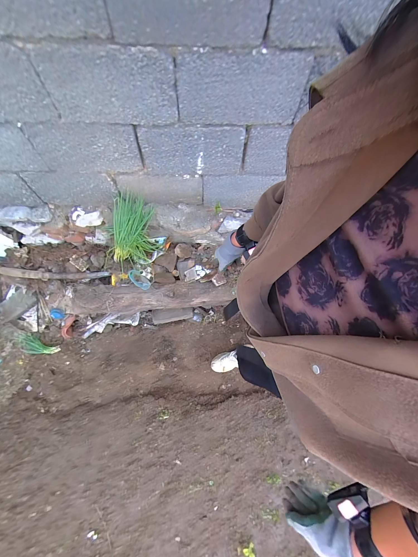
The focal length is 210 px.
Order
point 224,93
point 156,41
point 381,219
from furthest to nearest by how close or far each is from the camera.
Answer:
point 224,93
point 156,41
point 381,219

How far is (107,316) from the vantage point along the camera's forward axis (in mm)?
1238

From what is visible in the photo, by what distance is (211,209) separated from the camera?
110.0 cm

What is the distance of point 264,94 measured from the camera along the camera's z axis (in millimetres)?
674

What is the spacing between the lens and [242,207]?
108.7 centimetres

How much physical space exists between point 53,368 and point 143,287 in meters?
0.779

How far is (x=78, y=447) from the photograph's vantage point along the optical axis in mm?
1143

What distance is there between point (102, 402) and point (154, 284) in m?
0.750

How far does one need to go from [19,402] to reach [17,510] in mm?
480

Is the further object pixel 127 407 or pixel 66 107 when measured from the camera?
pixel 127 407

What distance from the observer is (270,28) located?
557mm

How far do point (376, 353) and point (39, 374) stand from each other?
1655 millimetres

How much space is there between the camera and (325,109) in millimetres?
140

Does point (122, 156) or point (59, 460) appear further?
point (59, 460)

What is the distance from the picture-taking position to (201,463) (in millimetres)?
1101

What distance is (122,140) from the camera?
2.538 feet

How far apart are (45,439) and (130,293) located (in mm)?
940

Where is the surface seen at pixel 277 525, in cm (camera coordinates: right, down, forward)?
(32.8, 118.5, 101.7)

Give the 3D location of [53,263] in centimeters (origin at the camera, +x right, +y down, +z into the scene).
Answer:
(-89.3, -8.5, 121.6)

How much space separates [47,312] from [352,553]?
5.028 feet

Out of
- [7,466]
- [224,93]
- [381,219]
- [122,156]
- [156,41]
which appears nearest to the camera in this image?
[381,219]

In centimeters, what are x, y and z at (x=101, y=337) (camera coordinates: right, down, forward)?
(-66.8, 36.7, 131.7)

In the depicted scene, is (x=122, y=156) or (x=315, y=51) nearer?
(x=315, y=51)
